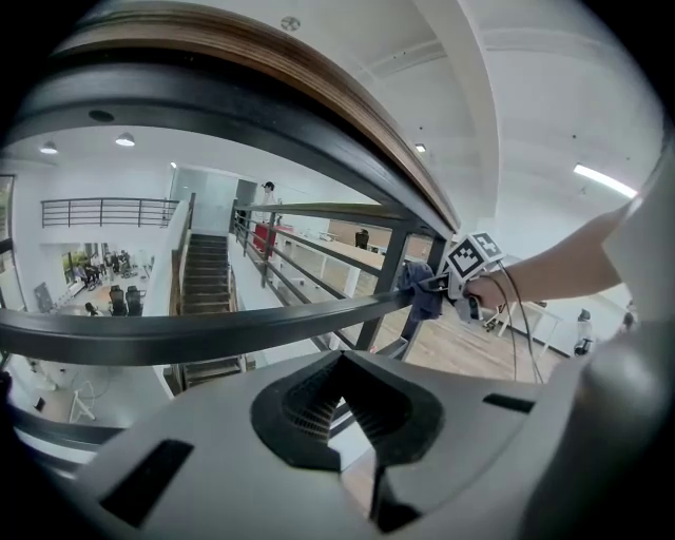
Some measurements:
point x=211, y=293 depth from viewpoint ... 3.45 meters
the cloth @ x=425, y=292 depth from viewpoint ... 0.36 meters
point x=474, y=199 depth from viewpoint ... 2.92 meters
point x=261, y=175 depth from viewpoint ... 4.83 meters
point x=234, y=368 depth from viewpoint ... 2.82 meters
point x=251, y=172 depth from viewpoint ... 4.59 meters
